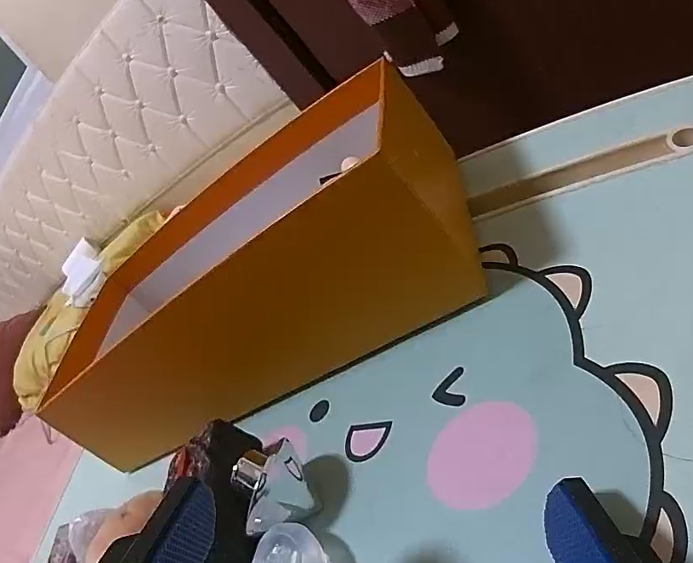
Give the depth of the surface at (431,433) relative to the camera. Give it in cm. Format: JSON
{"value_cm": 16.6}
Distance of the surface at (167,454) from camera < 15 centimeters? Format: JSON
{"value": false}
Compute the depth of the surface at (300,144) in camera coordinates. Give it in cm. Format: JSON
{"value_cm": 29.0}
Is the camera closer to the surface at (499,197) than to the surface at (643,462)? Format: JSON
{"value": false}
From the camera's point of view, which is nearer: the surface at (325,417) or the surface at (360,230)? Format: JSON
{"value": "surface at (360,230)"}
Please compute the straight-line distance between the surface at (325,417) and the surface at (643,462). Give it in cm. Format: JSON
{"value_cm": 12.7}
